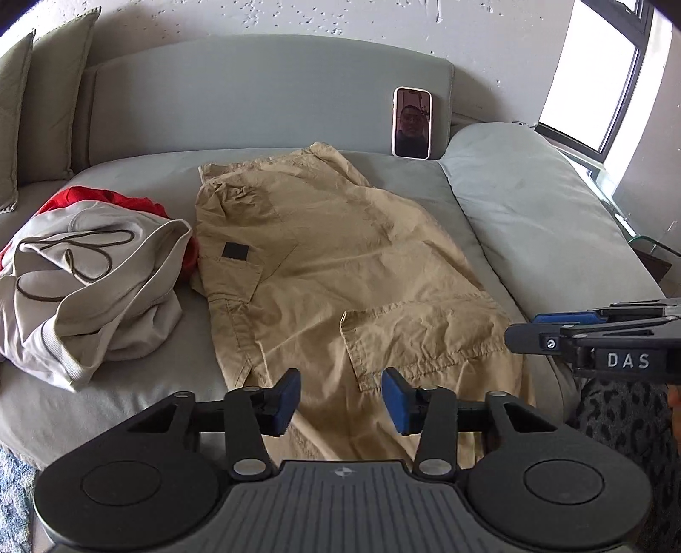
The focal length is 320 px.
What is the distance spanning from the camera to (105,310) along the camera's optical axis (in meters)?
0.186

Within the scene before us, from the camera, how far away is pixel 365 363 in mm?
218

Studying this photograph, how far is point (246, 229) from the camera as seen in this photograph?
0.342m

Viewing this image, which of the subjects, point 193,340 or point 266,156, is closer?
point 193,340

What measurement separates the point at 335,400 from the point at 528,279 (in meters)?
0.273

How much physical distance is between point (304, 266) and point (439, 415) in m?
0.238

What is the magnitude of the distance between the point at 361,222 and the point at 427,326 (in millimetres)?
175

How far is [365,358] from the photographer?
220mm

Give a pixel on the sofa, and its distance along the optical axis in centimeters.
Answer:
[264,98], 52.7 centimeters

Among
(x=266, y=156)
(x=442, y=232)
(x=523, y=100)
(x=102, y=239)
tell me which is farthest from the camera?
(x=523, y=100)

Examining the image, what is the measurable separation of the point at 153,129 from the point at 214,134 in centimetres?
16.3

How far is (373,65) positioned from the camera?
50.7 centimetres

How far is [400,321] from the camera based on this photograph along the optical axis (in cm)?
24.5

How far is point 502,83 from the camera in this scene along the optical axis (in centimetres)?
61.1

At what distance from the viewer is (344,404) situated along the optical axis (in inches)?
7.80

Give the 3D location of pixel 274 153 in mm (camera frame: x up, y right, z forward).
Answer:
(264, -132, 525)

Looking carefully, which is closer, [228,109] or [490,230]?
[490,230]

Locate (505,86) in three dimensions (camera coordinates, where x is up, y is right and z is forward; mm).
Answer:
(562, 422, 616)

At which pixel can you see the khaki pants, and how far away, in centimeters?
[340,272], 29.5 centimeters
